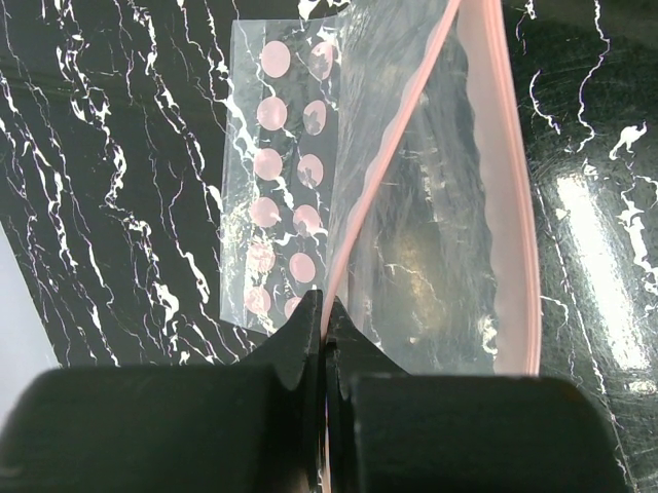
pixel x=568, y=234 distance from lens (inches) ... 9.9
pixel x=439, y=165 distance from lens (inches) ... 10.8
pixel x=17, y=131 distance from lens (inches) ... 18.2
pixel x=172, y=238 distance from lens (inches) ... 15.5
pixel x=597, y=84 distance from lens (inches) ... 9.1
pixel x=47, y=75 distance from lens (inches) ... 16.7
